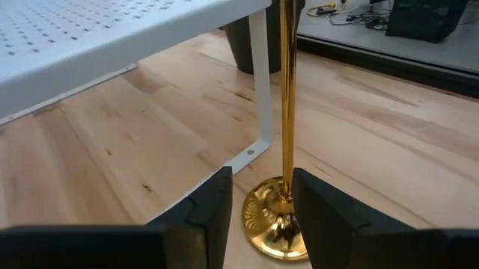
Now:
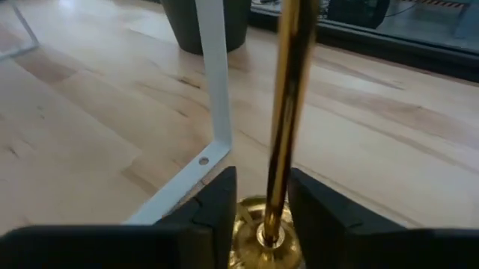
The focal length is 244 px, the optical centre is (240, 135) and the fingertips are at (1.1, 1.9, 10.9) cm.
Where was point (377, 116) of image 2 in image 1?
[389, 128]
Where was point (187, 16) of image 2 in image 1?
[245, 42]
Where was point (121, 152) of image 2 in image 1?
[195, 143]
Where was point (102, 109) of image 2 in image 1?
[182, 113]
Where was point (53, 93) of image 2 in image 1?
[149, 101]
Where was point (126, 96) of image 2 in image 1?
[197, 105]
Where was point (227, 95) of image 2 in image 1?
[269, 105]
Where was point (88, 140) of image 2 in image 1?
[174, 134]
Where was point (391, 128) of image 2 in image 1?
[398, 138]
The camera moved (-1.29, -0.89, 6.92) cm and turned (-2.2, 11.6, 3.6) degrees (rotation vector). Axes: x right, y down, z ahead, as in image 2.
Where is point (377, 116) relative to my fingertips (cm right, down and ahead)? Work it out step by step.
Same point in image 1: (389, 128)
Lens distortion: small
Without the rotation = (389, 128) rotated by (2.2, -11.6, -3.6) degrees = (327, 113)
Disparity in x = 327 - 377 = -50 px
Pixels from centre = 327 - 240 = 87 px
Depth = (focal length * move right - pixels from centre * move ahead) / disparity = (244 * (-1.29) - 87 * 6.92) / (-50) = (-314.76 - 602.04) / (-50) = -916.8 / (-50) = 18.3 cm
Right of the camera = (x - centre x) * depth / focal length = (377 - 240) * 18.3 / 244 = 10.3 cm
Down from the camera = (y - centre y) * depth / focal length = (116 - 135) * 18.3 / 244 = -1.4 cm
From the fingertips = (right, down, depth) - fingertips = (10.3, -1.4, 18.3) - (1.1, 1.9, 10.9) = (9.2, -3.3, 7.4) cm
If I closed now, would that point be between the fingertips? no
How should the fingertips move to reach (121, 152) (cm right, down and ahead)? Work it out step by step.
Same point in image 1: (195, 143)
Lens distortion: small
Without the rotation = (195, 143) rotated by (2.2, -11.6, -3.6) degrees = (142, 138)
Disparity in x = 142 - 121 = 21 px
Pixels from centre = 142 - 240 = -98 px
Depth = (focal length * move right - pixels from centre * move ahead) / disparity = (244 * (-1.29) - (-98) * 6.92) / 21 = (-314.76 - (-678.16)) / 21 = 363.4 / 21 = 17.3 cm
Right of the camera = (x - centre x) * depth / focal length = (121 - 240) * 17.3 / 244 = -8.4 cm
Down from the camera = (y - centre y) * depth / focal length = (152 - 135) * 17.3 / 244 = 1.2 cm
From the fingertips = (right, down, depth) - fingertips = (-8.4, 1.2, 17.3) - (1.1, 1.9, 10.9) = (-9.5, -0.7, 6.4) cm
If I closed now, would that point be between the fingertips? no
